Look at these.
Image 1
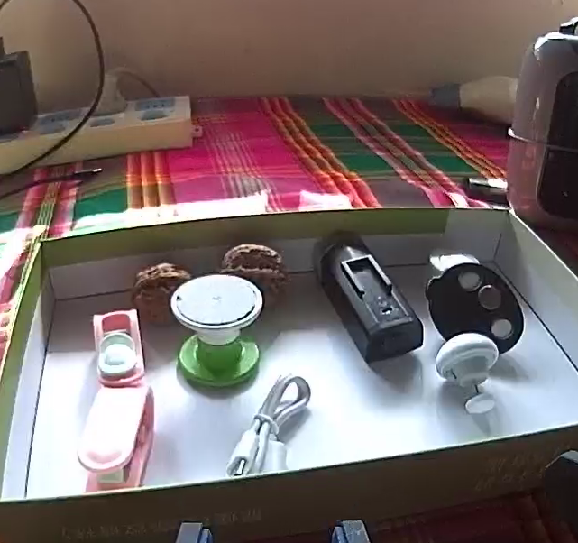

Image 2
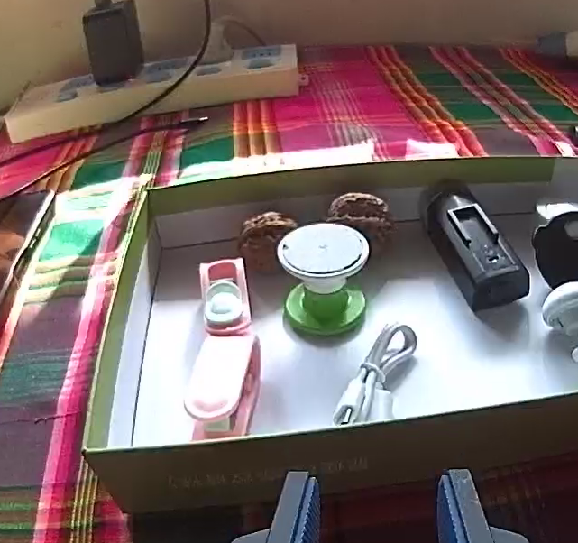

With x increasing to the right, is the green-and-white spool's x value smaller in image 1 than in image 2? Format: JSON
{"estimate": "yes"}

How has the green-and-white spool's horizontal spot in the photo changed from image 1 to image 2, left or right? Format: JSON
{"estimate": "right"}

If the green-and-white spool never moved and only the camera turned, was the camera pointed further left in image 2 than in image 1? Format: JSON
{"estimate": "yes"}

